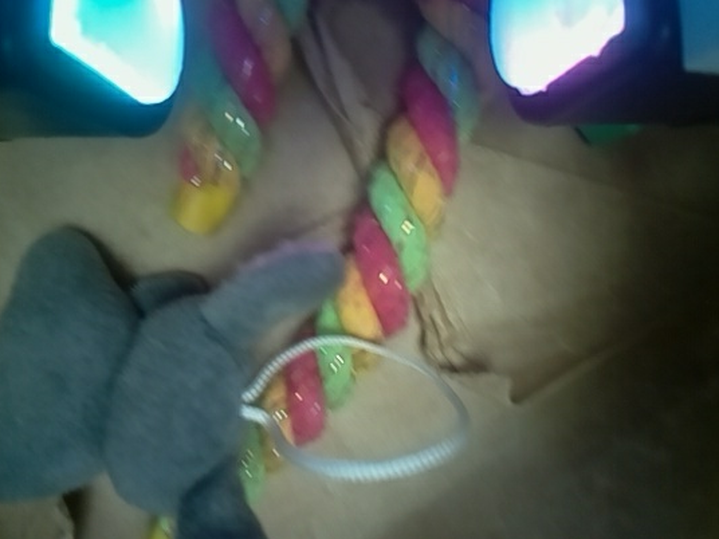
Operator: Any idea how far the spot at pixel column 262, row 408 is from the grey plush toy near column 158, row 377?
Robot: They're about 0.025 m apart.
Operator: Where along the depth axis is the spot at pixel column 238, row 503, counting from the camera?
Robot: 0.078 m from the camera.
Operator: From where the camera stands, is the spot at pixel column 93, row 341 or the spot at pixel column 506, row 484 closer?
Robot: It's the spot at pixel column 93, row 341.
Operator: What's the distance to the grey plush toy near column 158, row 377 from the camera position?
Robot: It's about 0.085 m away.
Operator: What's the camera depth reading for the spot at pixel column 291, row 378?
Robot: The depth is 0.103 m.
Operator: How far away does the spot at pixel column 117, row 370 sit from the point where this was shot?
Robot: The camera is 0.087 m from the spot at pixel column 117, row 370.
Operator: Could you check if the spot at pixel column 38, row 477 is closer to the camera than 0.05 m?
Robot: no
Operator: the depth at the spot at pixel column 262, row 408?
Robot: It's 0.100 m away.
